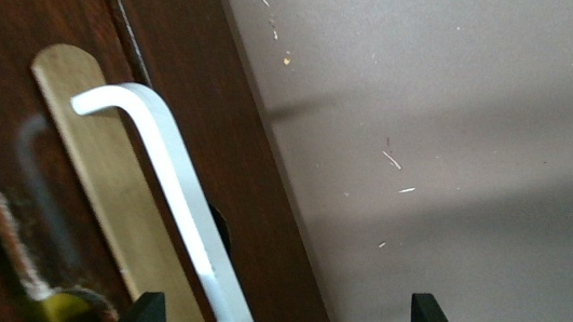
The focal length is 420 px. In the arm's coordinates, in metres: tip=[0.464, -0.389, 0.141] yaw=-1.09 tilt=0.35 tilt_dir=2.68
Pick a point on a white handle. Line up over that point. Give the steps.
White handle: pixel (145, 107)
Where the gripper would land: (359, 173)
Error right in the picture ≈ -0.050 m
Error up in the picture ≈ 0.077 m
Picture right, in the arm's axes = (cos(yaw), sin(yaw)) = (cos(-1.09), sin(-1.09)) = (0.462, -0.887)
Picture up, in the arm's axes = (-sin(yaw), cos(yaw)) = (0.887, 0.462)
Move = error right × picture right + error up × picture up = -0.050 × (0.462, -0.887) + 0.077 × (0.887, 0.462) = (0.045, 0.080) m
Goal = tip + move = (0.464, -0.389) + (0.045, 0.080) = (0.509, -0.309) m
Length of the move = √(0.045² + 0.080²) = 0.092 m
Lined up before moving (within 0.02 m)? 0.092 ≥ 0.02, so no
